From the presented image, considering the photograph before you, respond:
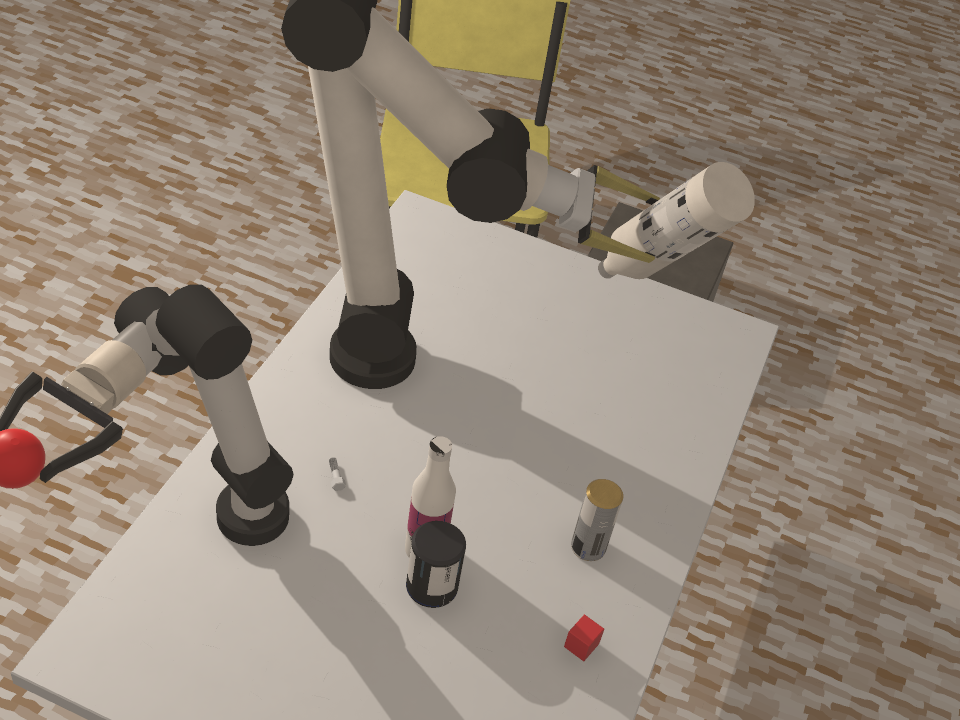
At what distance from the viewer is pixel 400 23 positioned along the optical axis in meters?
3.072

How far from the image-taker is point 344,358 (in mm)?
1979

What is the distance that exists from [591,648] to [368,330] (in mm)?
595

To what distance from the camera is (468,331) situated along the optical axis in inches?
82.99

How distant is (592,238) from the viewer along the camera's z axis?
5.666ft

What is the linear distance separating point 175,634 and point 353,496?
33.5 cm

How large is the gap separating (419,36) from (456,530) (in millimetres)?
1781

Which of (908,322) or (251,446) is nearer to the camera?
(251,446)

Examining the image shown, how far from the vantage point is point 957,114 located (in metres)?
4.446

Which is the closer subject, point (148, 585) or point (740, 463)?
point (148, 585)

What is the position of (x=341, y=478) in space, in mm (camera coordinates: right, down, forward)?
(-206, 177, 1827)

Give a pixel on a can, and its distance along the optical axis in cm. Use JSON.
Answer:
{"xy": [435, 563], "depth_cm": 163.3}

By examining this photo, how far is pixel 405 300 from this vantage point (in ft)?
6.377

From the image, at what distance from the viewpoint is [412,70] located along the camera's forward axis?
1.595 meters

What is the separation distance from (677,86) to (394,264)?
8.984 ft

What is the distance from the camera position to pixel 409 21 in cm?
306.9

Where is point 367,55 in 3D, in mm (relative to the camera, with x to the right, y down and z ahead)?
(-145, -391, 1575)

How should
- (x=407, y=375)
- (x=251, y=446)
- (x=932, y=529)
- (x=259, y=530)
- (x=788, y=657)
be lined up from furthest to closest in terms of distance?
(x=932, y=529) → (x=788, y=657) → (x=407, y=375) → (x=259, y=530) → (x=251, y=446)
